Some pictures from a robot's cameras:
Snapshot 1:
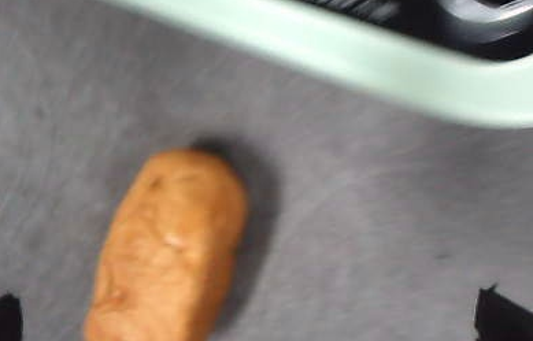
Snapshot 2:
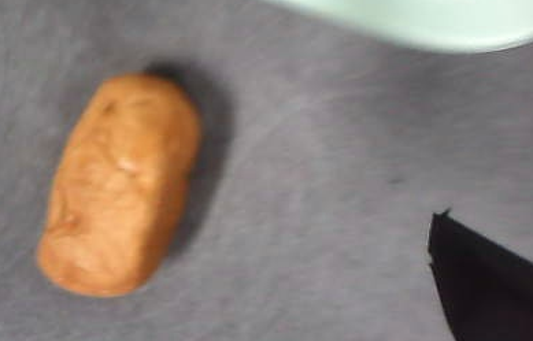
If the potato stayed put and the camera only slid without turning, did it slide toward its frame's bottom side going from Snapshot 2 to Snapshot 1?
No.

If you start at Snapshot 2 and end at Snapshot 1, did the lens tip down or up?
Up.

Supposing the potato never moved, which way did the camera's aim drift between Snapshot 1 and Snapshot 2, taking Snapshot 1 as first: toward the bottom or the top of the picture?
The bottom.

